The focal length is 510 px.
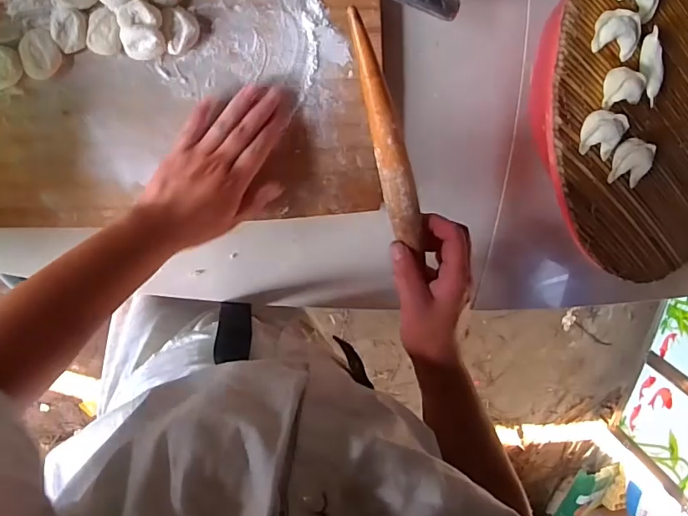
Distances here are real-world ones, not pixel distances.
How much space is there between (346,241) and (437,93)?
180 millimetres

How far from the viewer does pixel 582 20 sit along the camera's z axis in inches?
14.90

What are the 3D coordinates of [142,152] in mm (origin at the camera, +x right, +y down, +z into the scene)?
(-177, -92, 419)

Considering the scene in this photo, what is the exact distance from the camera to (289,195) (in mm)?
479

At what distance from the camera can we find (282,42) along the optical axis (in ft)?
1.396

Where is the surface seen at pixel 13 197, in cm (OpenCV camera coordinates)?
(-30.2, -4.8, 40.0)

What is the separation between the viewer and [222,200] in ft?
1.371

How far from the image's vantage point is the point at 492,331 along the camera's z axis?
5.304ft

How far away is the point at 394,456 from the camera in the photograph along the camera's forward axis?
28.7cm

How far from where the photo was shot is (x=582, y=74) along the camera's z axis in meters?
0.395

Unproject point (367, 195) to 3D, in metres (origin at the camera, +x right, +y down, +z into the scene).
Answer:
(0.023, -0.060, 0.502)

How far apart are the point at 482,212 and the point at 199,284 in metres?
0.320

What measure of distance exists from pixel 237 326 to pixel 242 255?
0.075 m

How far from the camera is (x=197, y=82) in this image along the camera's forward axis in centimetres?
41.3

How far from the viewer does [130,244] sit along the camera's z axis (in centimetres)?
37.2
